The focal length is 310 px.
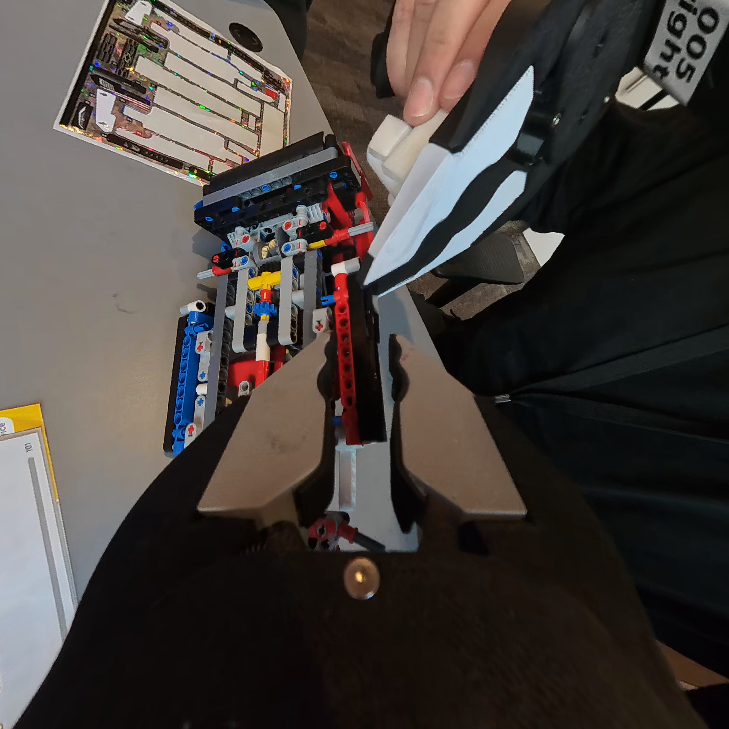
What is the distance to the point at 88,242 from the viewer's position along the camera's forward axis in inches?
7.99

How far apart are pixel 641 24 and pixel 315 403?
0.677 ft

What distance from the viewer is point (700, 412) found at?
0.221 metres

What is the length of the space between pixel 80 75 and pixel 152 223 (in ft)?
0.415

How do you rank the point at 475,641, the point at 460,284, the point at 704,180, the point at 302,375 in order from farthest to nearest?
the point at 460,284 → the point at 704,180 → the point at 302,375 → the point at 475,641

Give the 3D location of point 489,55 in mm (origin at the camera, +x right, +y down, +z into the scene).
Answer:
(44, -109, 108)

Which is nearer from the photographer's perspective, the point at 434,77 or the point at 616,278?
the point at 434,77

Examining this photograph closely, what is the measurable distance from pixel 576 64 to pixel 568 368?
228 millimetres

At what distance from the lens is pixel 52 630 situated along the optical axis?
14.7 cm

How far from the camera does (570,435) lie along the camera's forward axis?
0.895 feet

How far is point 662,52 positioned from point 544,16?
0.253 feet

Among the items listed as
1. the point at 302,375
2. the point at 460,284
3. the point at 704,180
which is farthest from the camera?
the point at 460,284

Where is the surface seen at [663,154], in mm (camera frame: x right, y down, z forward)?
(252, -177, 258)

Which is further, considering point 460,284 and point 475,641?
point 460,284

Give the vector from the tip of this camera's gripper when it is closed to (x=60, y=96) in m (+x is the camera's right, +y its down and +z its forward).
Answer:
(-0.218, -0.178, 0.067)

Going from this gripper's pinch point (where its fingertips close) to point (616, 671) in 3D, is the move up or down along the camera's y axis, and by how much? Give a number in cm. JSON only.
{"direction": "down", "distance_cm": 5.6}

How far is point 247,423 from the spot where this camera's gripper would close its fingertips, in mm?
82

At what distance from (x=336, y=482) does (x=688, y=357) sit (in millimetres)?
272

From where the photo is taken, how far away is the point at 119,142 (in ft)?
0.760

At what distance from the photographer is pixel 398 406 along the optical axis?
0.093 meters

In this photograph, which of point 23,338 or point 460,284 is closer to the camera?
point 23,338

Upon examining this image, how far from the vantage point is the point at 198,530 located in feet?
0.197

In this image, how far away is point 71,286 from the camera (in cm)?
19.1

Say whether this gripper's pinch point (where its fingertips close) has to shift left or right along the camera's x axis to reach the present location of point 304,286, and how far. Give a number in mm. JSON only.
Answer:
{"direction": "left", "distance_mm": 34}

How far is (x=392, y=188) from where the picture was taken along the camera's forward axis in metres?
0.147

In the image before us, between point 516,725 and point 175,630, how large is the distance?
46 millimetres

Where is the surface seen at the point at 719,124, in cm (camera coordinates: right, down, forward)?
(14.3, -9.7, 12.3)
